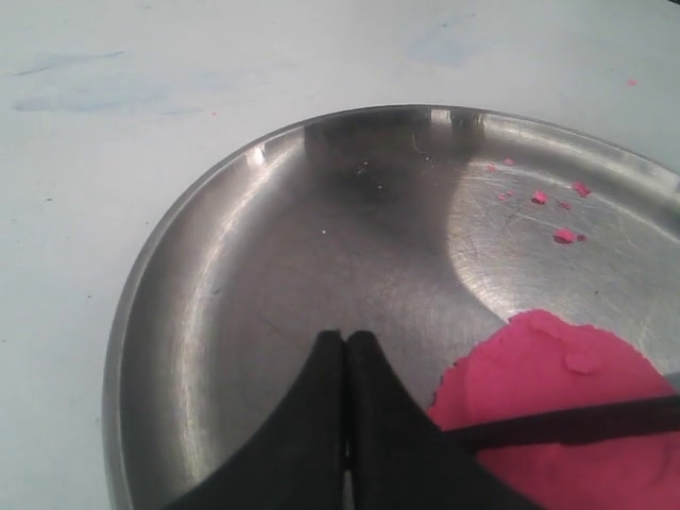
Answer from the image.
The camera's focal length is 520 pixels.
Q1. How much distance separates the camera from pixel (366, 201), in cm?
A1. 21.5 centimetres.

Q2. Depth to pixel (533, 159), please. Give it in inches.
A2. Its depth is about 9.8 inches.

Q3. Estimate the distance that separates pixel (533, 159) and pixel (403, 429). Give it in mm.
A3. The distance is about 201 millimetres.

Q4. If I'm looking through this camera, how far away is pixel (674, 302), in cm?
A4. Close to 20.1 centimetres.

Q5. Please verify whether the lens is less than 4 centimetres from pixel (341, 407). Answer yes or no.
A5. No.

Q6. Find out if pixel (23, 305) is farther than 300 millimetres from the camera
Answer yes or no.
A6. No.

